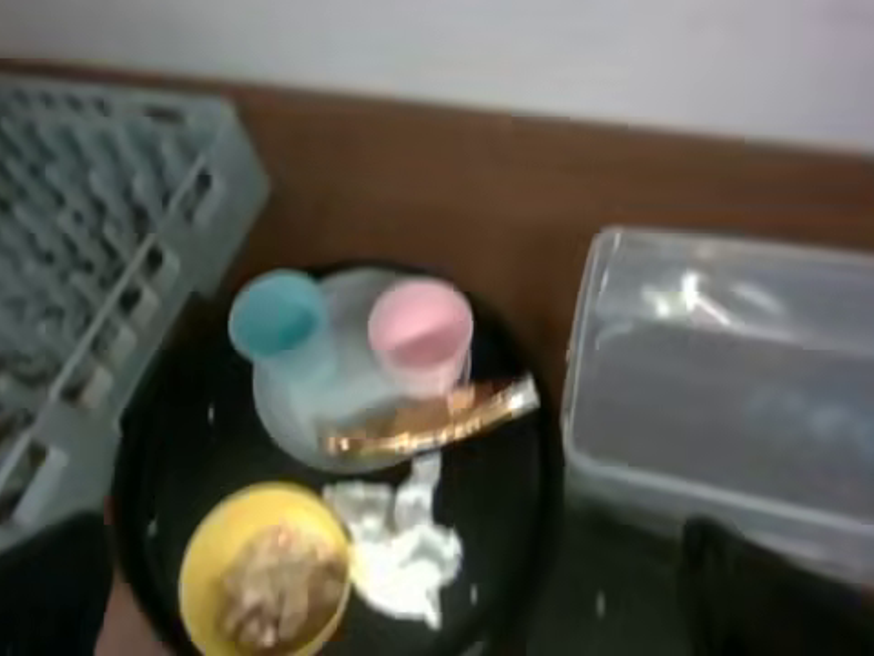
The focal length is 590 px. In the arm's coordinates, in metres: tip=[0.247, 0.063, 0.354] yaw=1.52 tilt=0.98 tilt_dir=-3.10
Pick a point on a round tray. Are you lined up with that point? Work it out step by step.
Round tray: pixel (199, 449)
Going straight down, the gripper lands at: (461, 652)
Error right in the picture ~ -0.216 m
Error up in the picture ~ 0.152 m
Picture right, in the arm's axes = (cos(yaw), sin(yaw)) = (cos(1.52), sin(1.52)) = (0.051, 0.999)
Picture up, in the arm's axes = (-sin(yaw), cos(yaw)) = (-0.999, 0.051)
Move = error right * picture right + error up * picture up = -0.216 * (0.051, 0.999) + 0.152 * (-0.999, 0.051) = (-0.163, -0.208) m
New position = tip + move = (0.247, 0.063) + (-0.163, -0.208) = (0.084, -0.145) m
Distance to move = sqrt((-0.163)**2 + (-0.208)**2) = 0.264 m
Lined up (within 0.02 m)? 0.264 >= 0.02, so no
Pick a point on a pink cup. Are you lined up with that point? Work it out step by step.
Pink cup: pixel (421, 316)
Going straight down, the gripper lands at: (461, 652)
Error right in the picture ~ -0.018 m
Error up in the picture ~ 0.228 m
Picture right, in the arm's axes = (cos(yaw), sin(yaw)) = (cos(1.52), sin(1.52)) = (0.051, 0.999)
Picture up, in the arm's axes = (-sin(yaw), cos(yaw)) = (-0.999, 0.051)
Move = error right * picture right + error up * picture up = -0.018 * (0.051, 0.999) + 0.228 * (-0.999, 0.051) = (-0.229, -0.006) m
New position = tip + move = (0.247, 0.063) + (-0.229, -0.006) = (0.018, 0.057) m
Distance to move = sqrt((-0.229)**2 + (-0.006)**2) = 0.229 m
Lined up (within 0.02 m)? 0.229 >= 0.02, so no
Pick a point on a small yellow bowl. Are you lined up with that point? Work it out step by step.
Small yellow bowl: pixel (272, 503)
Going straight down, the gripper lands at: (461, 652)
Error right in the picture ~ -0.134 m
Error up in the picture ~ 0.094 m
Picture right, in the arm's axes = (cos(yaw), sin(yaw)) = (cos(1.52), sin(1.52)) = (0.051, 0.999)
Picture up, in the arm's axes = (-sin(yaw), cos(yaw)) = (-0.999, 0.051)
Move = error right * picture right + error up * picture up = -0.134 * (0.051, 0.999) + 0.094 * (-0.999, 0.051) = (-0.101, -0.129) m
New position = tip + move = (0.247, 0.063) + (-0.101, -0.129) = (0.146, -0.066) m
Distance to move = sqrt((-0.101)**2 + (-0.129)**2) = 0.164 m
Lined up (within 0.02 m)? 0.164 >= 0.02, so no
